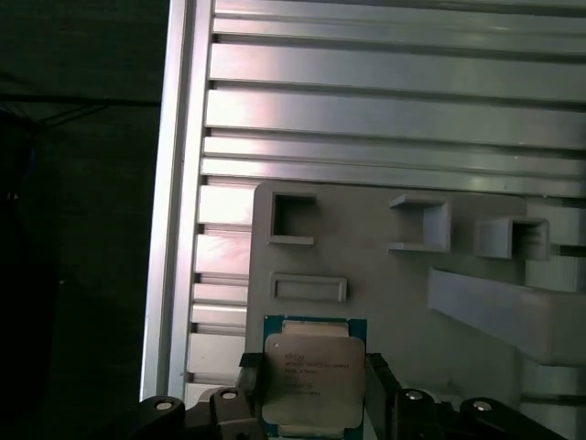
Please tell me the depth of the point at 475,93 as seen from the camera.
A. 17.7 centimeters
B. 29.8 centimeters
B

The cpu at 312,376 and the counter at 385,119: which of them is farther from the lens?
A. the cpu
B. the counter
B

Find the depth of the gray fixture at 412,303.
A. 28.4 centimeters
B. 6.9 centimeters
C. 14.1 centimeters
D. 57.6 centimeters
A

